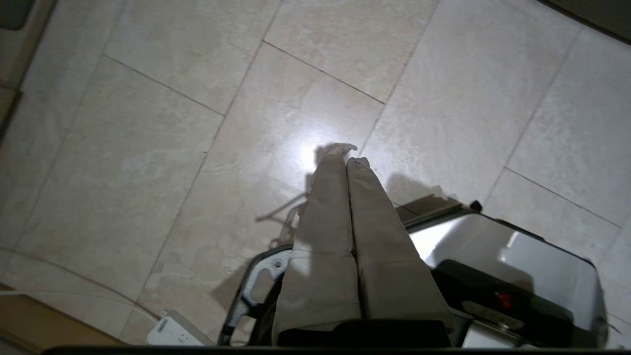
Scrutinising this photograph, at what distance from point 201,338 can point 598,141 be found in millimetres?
1126

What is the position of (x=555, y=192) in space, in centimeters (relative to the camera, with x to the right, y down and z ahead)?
(60.5, 3.3, 80.5)

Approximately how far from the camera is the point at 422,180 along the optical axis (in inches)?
31.89

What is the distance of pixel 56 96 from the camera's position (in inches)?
32.04

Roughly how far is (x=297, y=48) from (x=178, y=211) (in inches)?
20.04

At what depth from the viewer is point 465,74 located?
794 mm

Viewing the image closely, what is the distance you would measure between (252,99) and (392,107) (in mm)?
347

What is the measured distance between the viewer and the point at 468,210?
1.845 ft

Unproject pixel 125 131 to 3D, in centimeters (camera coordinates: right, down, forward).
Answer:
(-47.8, -12.1, 81.8)

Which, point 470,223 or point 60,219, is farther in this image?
point 60,219

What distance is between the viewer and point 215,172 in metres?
0.822

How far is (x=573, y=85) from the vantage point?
0.791 m

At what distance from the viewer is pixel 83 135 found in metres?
0.820

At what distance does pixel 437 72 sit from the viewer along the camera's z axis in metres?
0.795

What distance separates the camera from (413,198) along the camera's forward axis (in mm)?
813

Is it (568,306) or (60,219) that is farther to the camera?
(60,219)

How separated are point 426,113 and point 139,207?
76.6cm

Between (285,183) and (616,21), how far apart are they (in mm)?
845

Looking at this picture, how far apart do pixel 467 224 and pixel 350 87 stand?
42.8cm

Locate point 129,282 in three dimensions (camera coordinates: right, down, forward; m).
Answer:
(-0.489, 0.273, 0.851)
